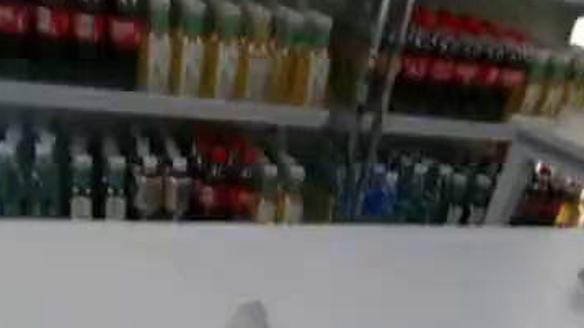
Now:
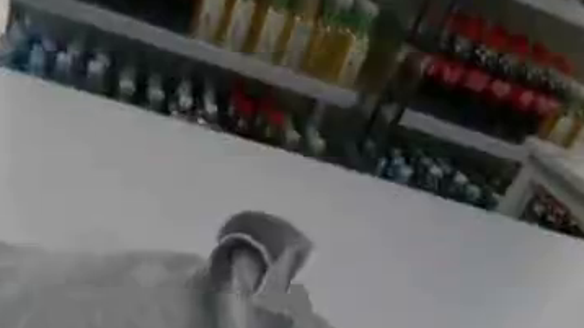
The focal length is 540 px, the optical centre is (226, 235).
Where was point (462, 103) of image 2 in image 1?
[432, 95]
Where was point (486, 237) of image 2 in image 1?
out of view
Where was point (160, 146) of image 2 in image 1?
[236, 279]
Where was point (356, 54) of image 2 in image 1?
[319, 71]
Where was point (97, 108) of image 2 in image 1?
[132, 246]
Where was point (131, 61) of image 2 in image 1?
[80, 130]
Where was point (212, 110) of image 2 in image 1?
[181, 164]
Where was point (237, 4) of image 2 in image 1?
[184, 46]
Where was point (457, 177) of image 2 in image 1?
[442, 169]
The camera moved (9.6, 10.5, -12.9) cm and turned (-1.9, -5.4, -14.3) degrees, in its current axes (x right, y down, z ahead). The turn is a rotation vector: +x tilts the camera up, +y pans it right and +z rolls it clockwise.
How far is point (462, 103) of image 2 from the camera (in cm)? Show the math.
Match in image 1: (432, 95)
Lens distortion: small
Without the rotation = (432, 95) rotated by (1.9, 5.4, 14.3) degrees = (527, 134)
Shift in x = 527 − 462 = 65 px
Pixels from centre = 527 − 226 = 301 px
Depth = (focal length × move right − pixels from centre × move ahead) ÷ shift = (540 × 9.6 − 301 × (-12.9)) ÷ 65 = (5184 − (-3882.9)) ÷ 65 = 9066.9 ÷ 65 = 139.5 cm
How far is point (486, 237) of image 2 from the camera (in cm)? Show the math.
Match in image 1: out of view, so can't triangulate
Estimated depth ≈ 57.4 cm
